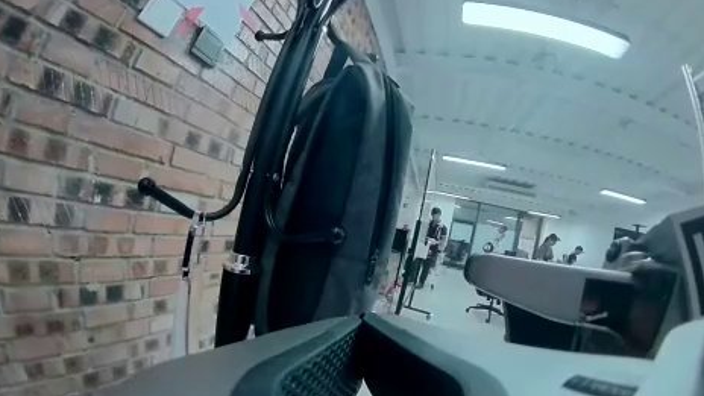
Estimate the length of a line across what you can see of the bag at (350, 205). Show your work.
Real span ≈ 14.4 cm
Edges: (282, 189), (396, 217)
Apparent span = √((396 - 282)² + (217 - 189)²) = 117 px
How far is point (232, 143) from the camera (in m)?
0.65
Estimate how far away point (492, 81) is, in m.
2.16
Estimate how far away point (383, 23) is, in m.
1.52
